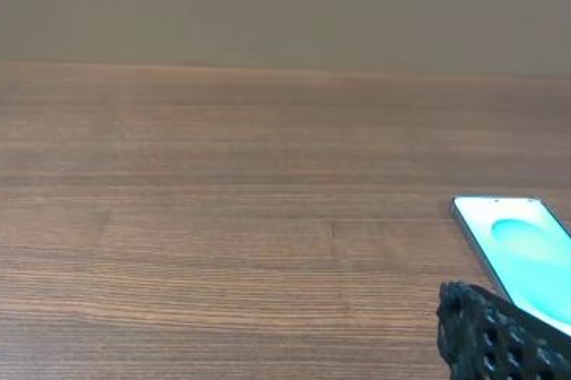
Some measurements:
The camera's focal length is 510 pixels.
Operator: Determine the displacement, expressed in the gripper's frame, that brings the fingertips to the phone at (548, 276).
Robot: 217 mm to the right, 158 mm down, 179 mm forward
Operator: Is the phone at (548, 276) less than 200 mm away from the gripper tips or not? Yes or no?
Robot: No
